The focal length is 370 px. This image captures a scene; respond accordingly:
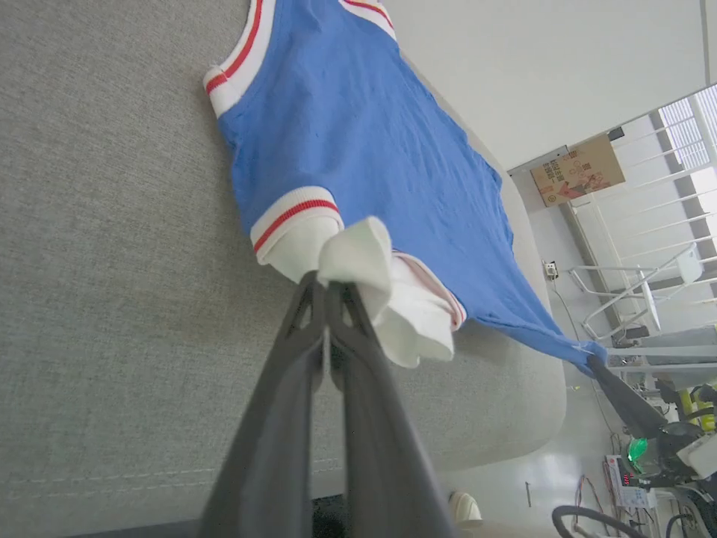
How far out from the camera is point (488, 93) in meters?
1.396

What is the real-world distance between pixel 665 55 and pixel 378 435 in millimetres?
1751

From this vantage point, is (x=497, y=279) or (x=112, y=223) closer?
(x=112, y=223)

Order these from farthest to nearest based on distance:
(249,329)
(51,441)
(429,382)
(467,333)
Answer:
(467,333) > (429,382) > (249,329) > (51,441)

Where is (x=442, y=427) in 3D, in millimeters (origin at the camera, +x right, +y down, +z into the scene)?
(70, 135, 324)

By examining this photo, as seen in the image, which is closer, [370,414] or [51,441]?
[370,414]

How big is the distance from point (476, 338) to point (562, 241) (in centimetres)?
300.2

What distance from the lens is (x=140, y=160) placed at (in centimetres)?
16.0

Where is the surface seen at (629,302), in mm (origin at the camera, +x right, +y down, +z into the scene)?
(2271, 277, 3319)

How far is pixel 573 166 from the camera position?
8.918ft

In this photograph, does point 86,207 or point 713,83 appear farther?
point 713,83

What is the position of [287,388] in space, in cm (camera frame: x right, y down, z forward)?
(-1.3, 2.2, 6.8)

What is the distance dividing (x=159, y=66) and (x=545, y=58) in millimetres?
1447

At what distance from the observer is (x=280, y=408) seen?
2.54 inches

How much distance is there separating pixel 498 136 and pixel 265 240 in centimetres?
169.2

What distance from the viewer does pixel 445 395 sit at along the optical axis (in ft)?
1.103

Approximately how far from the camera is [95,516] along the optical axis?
12.9 cm

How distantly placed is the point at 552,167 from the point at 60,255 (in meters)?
3.140

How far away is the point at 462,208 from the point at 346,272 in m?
0.355

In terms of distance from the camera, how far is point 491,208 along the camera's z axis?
50.3cm

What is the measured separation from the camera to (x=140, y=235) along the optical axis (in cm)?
15.5

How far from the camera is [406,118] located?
0.365m

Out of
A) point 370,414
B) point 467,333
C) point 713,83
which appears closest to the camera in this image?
point 370,414
